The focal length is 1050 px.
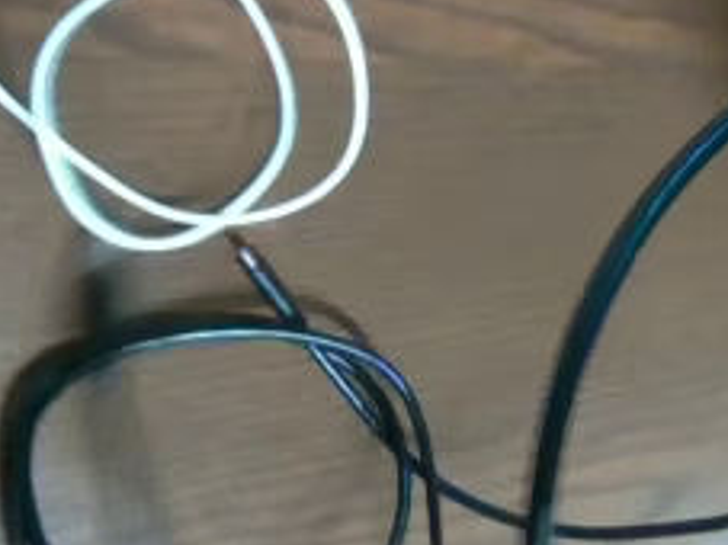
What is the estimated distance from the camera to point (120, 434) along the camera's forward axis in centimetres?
31.2

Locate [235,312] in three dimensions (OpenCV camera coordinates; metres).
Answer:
(-0.039, 0.013, 0.333)

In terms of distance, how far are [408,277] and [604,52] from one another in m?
0.140

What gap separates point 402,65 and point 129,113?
0.334 feet

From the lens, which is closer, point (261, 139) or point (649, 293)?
point (261, 139)

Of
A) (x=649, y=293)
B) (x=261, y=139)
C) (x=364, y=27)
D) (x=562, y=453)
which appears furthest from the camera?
(x=649, y=293)

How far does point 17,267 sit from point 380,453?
0.133 meters

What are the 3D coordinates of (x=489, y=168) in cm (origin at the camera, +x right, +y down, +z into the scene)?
(4.8, -3.9, 39.3)

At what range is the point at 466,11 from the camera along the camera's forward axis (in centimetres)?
39.0

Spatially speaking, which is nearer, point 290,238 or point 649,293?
point 290,238

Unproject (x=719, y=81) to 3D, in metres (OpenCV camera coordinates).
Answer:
(0.166, -0.089, 0.471)

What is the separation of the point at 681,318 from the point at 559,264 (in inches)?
3.04

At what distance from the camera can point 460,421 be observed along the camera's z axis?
37.9 cm

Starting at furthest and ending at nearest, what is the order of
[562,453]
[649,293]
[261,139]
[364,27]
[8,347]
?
[649,293] → [562,453] → [364,27] → [261,139] → [8,347]

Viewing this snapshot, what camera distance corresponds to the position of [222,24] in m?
0.337

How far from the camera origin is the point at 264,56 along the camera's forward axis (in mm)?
344

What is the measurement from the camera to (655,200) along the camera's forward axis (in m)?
0.437

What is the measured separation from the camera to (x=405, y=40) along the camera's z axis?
1.229ft

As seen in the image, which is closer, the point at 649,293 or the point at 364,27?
the point at 364,27

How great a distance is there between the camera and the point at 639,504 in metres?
0.428

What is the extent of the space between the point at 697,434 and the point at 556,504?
0.089m

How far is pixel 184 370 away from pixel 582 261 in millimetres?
173

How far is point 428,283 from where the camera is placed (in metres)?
0.374
